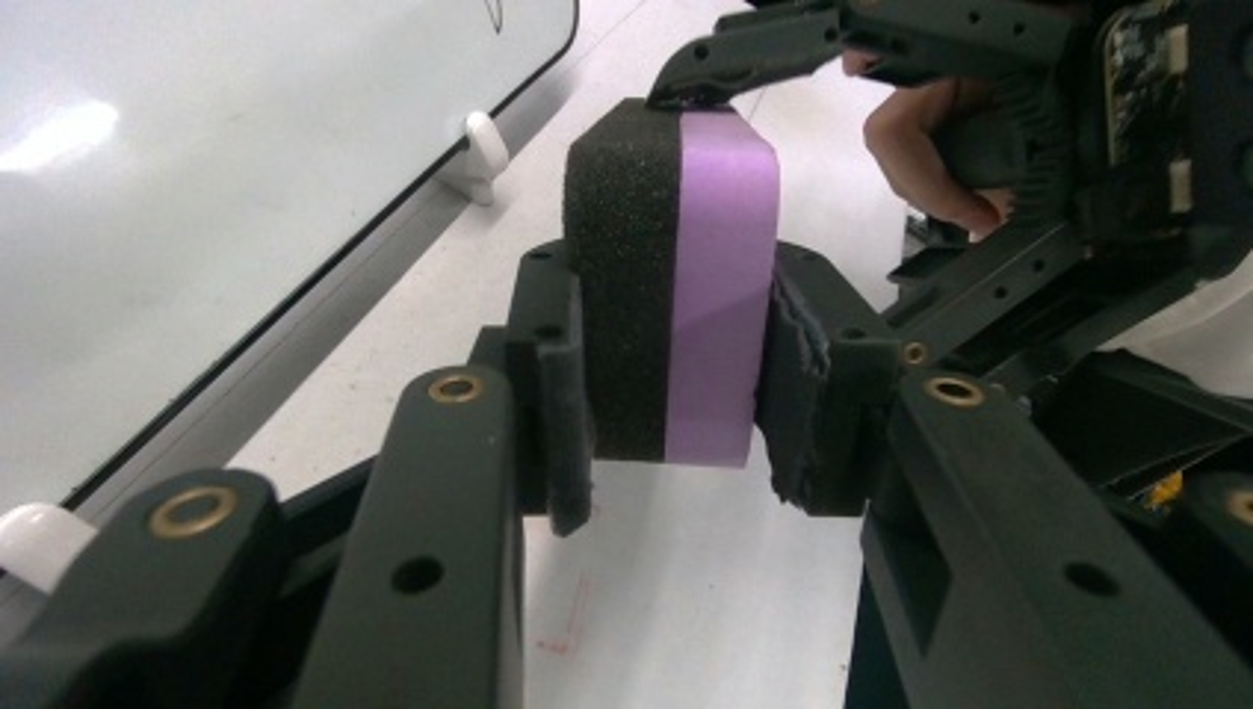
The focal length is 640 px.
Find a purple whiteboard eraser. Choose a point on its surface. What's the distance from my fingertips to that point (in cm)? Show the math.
Where the fingertips would meet: pixel (655, 327), depth: about 10.8 cm
Purple whiteboard eraser: pixel (681, 299), depth: about 10.1 cm
Forward = object depth - fingertip depth = 10.1 - 10.8 = -0.7 cm
Right of the fingertips: about 0.4 cm
Down from the fingertips: about -0.4 cm
Distance = sqrt(forward^2 + right^2 + down^2) = sqrt((-0.7)^2 + 0.4^2 + (-0.4)^2) = 0.9 cm
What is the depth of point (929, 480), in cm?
6.8
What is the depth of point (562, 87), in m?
0.318
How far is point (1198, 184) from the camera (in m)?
0.135
